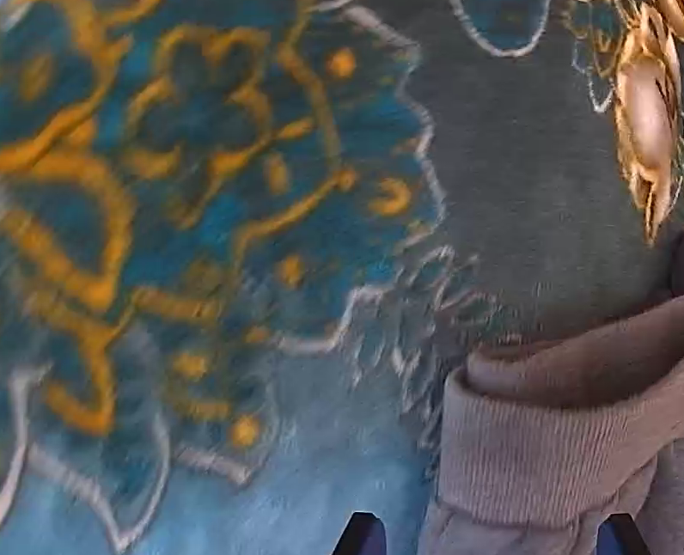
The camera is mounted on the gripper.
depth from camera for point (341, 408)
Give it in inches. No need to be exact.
6
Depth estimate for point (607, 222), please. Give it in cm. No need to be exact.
22
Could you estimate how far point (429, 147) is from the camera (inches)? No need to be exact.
6
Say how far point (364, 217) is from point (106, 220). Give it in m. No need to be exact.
0.07
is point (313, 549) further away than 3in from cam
Yes.
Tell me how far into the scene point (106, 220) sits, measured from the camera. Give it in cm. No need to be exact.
11
